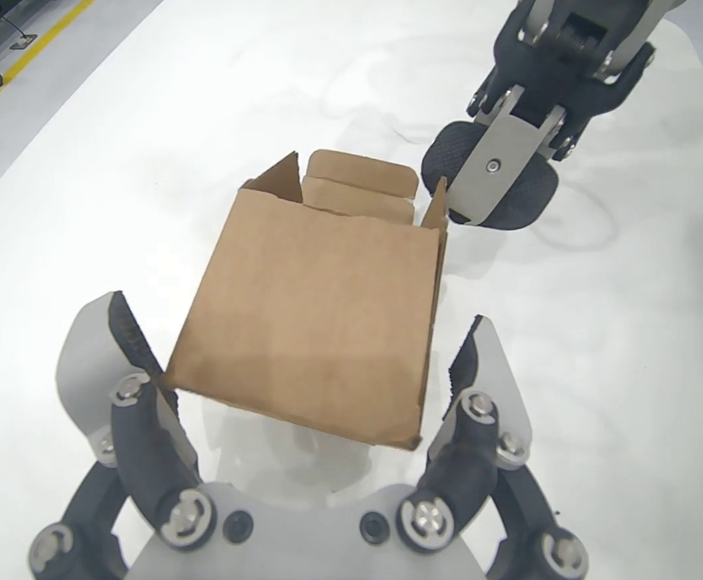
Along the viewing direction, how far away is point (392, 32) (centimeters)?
32.1 cm.

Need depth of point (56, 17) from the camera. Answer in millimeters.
1399 mm.

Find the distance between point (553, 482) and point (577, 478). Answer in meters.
0.014 m.

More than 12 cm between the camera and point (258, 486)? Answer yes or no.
Yes.

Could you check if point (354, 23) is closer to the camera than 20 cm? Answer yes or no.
No.

